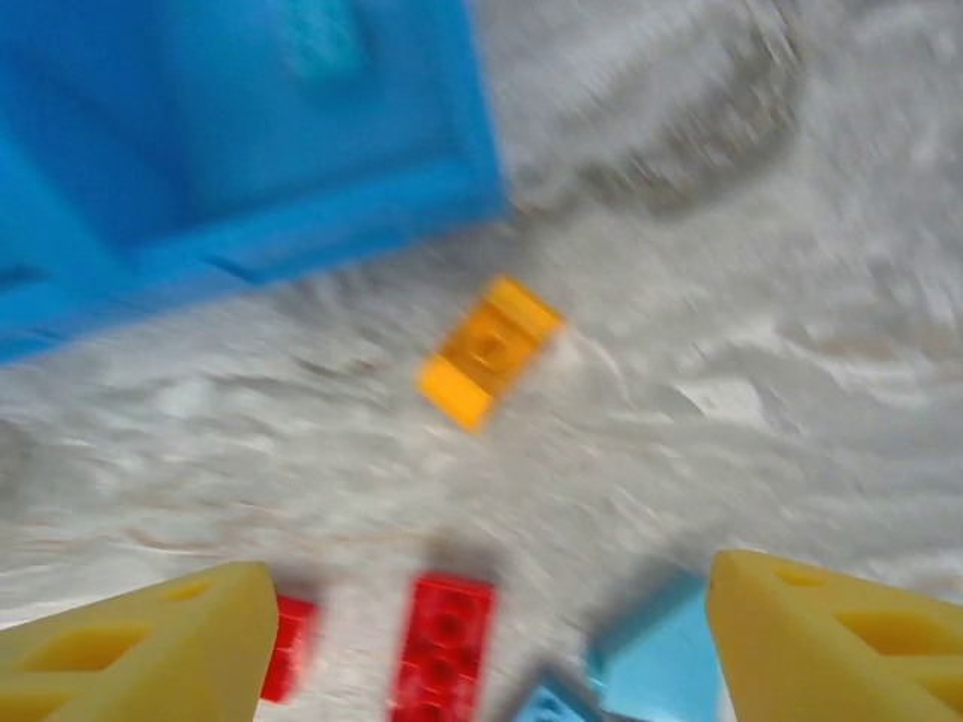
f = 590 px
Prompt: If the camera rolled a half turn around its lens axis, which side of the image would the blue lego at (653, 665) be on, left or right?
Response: Left

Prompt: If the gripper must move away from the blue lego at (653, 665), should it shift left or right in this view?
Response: Left

